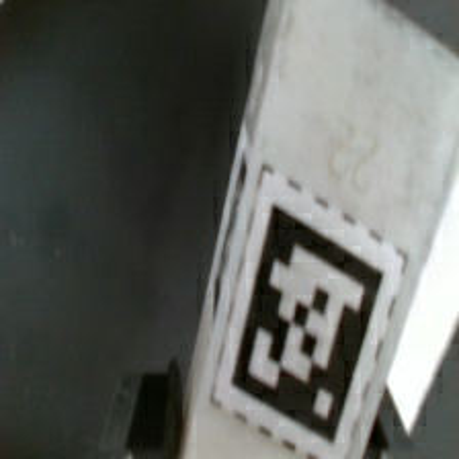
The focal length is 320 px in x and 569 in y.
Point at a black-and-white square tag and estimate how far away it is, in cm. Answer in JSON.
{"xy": [314, 296], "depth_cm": 6.2}
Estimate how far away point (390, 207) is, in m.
0.059
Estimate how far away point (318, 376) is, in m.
0.064
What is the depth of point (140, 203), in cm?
12.2
